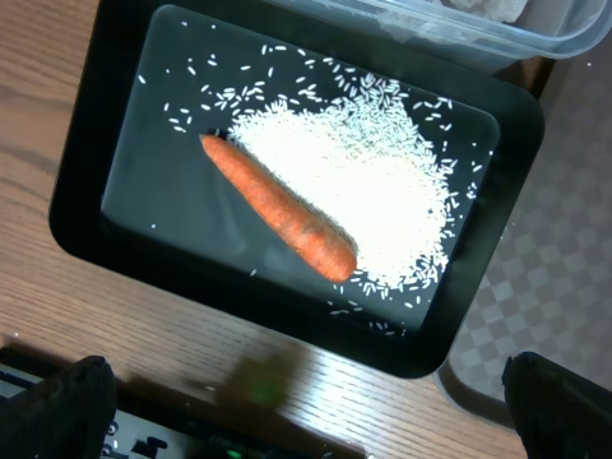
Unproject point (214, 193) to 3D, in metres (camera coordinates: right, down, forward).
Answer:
(-0.064, -0.026, 0.294)

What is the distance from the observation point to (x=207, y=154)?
0.946 ft

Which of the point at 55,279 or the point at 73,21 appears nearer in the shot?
the point at 73,21

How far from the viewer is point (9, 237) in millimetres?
315

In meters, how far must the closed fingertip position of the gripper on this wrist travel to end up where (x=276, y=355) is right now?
0.221

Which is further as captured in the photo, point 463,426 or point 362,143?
point 463,426

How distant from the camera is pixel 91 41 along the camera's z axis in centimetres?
24.8

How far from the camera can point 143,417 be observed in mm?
299

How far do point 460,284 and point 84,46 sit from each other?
30.7 centimetres

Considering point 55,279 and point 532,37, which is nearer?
point 532,37

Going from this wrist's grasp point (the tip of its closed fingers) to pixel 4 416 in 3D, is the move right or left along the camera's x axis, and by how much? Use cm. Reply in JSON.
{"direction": "left", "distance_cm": 4.8}

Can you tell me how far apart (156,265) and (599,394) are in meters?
0.277

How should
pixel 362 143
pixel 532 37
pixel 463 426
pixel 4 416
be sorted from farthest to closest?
pixel 463 426 → pixel 362 143 → pixel 532 37 → pixel 4 416

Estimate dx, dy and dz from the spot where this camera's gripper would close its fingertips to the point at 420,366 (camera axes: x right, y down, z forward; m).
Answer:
(0.076, 0.056, 0.176)

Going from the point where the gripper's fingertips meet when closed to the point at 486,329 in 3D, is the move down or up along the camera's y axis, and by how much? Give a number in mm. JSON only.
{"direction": "down", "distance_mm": 35}

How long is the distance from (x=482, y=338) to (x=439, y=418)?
70mm

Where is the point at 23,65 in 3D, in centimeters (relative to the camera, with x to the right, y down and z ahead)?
(-20.3, -11.8, 29.5)

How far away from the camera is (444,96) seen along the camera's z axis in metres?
0.269

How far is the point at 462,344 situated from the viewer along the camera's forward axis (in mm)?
288

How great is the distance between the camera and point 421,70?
10.16 inches

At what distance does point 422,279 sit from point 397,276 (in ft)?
0.058

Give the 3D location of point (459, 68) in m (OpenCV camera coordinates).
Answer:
(0.092, -0.096, 0.246)

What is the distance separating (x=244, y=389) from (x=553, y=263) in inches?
9.36

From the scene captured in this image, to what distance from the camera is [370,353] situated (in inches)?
10.95

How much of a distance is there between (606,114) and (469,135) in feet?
0.277

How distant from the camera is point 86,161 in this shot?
0.278 metres

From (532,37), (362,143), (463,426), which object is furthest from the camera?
(463,426)
